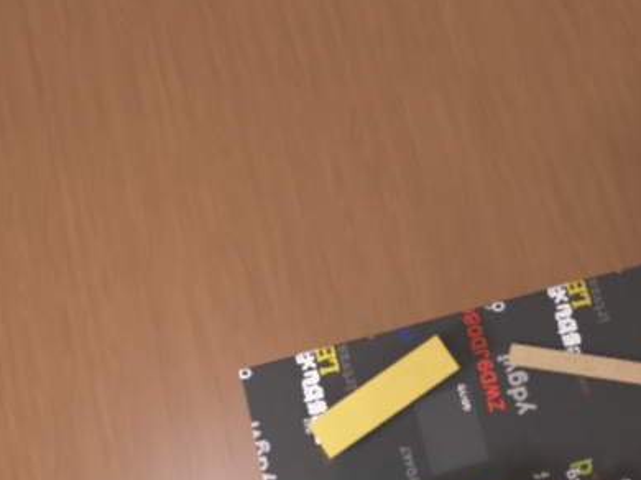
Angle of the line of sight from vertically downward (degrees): 13
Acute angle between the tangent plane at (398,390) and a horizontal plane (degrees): 0
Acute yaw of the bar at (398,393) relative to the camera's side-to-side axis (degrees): 33
